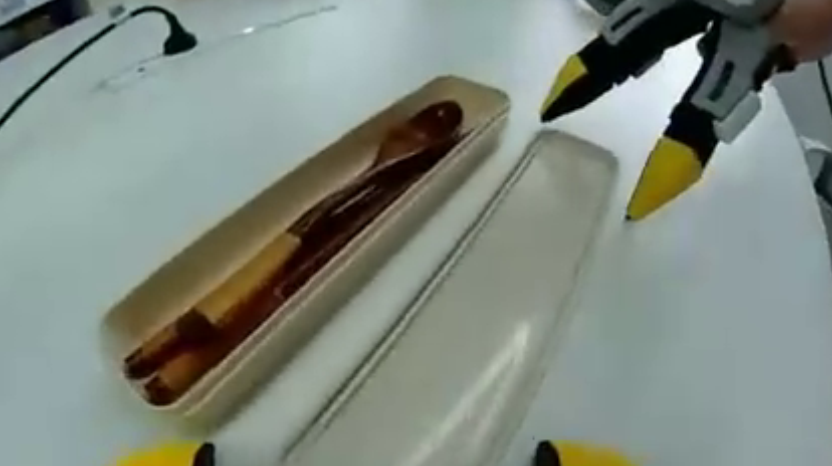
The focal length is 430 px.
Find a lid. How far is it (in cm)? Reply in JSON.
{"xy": [457, 348], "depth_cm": 14.6}
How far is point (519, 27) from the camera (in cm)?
42.8
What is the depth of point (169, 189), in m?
0.206
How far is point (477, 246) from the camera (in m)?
0.180
